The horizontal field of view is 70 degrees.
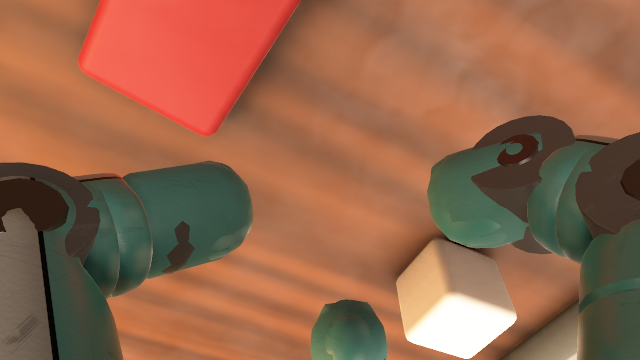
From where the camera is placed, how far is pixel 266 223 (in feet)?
0.81

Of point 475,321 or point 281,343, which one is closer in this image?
point 475,321

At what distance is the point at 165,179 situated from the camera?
0.09 m

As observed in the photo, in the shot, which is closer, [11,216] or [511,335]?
[11,216]

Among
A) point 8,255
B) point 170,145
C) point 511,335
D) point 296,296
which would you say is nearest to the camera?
point 8,255

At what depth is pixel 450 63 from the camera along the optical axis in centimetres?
19.2

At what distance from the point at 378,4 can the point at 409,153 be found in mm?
73

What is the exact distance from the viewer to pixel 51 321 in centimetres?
6.0

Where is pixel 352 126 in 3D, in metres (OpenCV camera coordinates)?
(0.015, -0.025, 0.211)

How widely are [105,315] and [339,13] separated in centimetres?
14.6

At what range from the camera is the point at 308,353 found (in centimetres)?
32.4

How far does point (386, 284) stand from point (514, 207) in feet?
0.65

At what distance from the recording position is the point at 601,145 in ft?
0.26

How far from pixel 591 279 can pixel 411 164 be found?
0.520 ft

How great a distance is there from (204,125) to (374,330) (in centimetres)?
10.9

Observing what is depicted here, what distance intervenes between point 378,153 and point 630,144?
0.480ft

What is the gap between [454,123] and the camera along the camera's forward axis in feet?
0.69

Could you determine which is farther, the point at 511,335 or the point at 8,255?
the point at 511,335

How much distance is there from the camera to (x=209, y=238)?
0.09 meters

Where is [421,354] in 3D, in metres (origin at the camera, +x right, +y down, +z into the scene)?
(0.072, 0.124, 0.325)

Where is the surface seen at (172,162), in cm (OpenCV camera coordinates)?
(-7.2, -0.9, 22.3)

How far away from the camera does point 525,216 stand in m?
0.09

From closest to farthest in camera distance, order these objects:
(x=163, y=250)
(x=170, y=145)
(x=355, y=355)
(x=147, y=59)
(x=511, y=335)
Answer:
(x=163, y=250), (x=355, y=355), (x=147, y=59), (x=170, y=145), (x=511, y=335)
